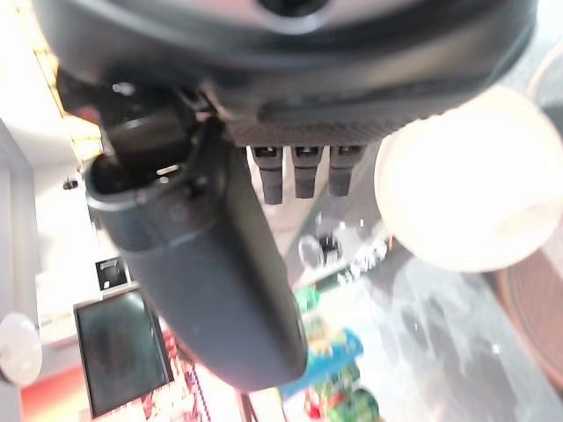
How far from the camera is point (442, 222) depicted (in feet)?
0.939

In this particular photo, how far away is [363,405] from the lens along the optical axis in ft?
1.612

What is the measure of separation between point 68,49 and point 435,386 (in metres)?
0.528

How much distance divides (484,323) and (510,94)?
0.803ft

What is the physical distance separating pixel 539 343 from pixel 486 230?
12.7 centimetres

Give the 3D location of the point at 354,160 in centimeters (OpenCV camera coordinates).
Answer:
(3.5, -2.8, 12.4)

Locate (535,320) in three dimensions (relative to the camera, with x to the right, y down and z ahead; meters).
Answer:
(0.250, 0.099, 0.255)

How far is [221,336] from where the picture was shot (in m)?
0.074

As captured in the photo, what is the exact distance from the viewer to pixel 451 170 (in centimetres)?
26.4

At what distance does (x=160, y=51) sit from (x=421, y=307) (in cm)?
42.7

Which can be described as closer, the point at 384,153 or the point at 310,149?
the point at 310,149

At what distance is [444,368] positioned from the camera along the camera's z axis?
37.3 centimetres

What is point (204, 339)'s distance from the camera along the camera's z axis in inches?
2.92

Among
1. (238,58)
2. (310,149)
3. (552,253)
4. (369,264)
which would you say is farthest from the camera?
(369,264)

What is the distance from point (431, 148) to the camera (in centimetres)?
27.3

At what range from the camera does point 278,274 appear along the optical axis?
79 millimetres

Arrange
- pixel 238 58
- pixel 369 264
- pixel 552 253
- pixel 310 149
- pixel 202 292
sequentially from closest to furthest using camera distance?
1. pixel 238 58
2. pixel 202 292
3. pixel 310 149
4. pixel 552 253
5. pixel 369 264

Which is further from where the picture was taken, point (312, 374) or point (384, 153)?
point (312, 374)

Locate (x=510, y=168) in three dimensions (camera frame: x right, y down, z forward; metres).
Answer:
(0.194, -0.043, 0.221)

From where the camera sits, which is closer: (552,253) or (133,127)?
(133,127)

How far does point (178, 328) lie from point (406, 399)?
545mm

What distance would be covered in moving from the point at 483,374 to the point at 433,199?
0.232 metres

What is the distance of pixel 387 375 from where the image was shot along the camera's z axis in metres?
0.488
